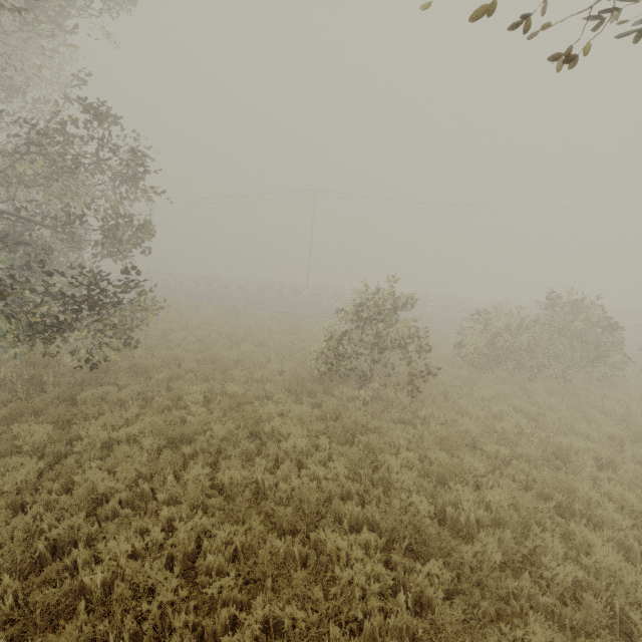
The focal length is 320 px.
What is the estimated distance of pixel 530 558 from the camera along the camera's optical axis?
16.0ft

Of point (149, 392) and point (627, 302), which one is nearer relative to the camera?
point (149, 392)

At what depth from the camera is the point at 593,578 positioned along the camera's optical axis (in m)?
4.34

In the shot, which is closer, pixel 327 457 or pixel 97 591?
pixel 97 591

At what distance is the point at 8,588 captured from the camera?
368 centimetres

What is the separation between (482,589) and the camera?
433cm

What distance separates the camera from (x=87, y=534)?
15.2 feet

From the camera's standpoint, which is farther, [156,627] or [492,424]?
[492,424]

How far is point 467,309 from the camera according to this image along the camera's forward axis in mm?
28047

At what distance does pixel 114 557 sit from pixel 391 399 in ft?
23.6

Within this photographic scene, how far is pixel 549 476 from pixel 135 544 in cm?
719

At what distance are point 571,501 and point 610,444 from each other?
345 centimetres

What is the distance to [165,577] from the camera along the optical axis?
396cm

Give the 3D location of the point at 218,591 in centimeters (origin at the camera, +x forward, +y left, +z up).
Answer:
(395, 126, -333)

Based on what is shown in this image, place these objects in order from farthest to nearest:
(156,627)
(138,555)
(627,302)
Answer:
(627,302)
(138,555)
(156,627)

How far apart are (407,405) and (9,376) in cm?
1165

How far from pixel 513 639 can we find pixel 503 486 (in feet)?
9.67

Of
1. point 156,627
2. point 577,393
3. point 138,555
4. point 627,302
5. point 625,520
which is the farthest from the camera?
point 627,302

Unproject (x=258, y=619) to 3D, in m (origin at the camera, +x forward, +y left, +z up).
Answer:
(3.56, 0.70, -3.31)

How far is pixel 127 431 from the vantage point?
6.73 m

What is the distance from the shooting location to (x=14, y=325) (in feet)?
24.0

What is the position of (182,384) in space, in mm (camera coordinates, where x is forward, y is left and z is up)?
(9711, 4203, -1927)

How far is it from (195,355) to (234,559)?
8.92 meters
